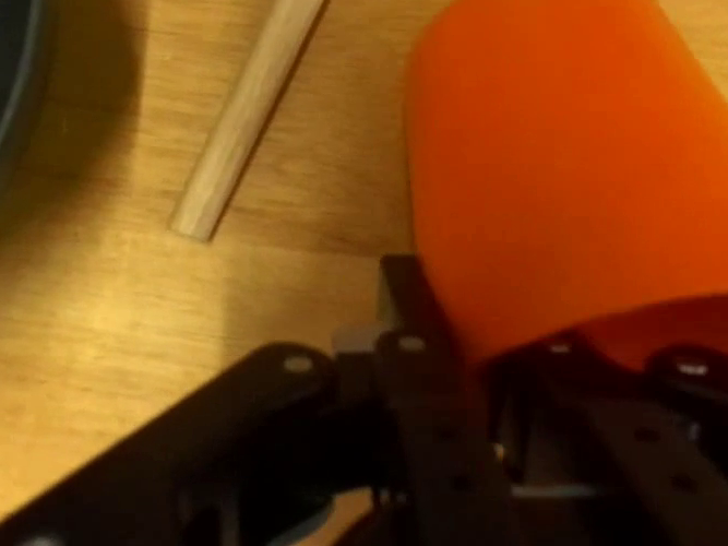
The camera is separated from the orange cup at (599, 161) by 14.1 centimeters.
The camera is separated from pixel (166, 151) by 20.8 centimeters.
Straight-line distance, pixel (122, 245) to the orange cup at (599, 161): 12.4 centimeters.
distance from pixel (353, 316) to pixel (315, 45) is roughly 7.3 centimeters
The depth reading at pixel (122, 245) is 20.7 centimeters.
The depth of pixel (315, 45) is 21.0 centimeters.
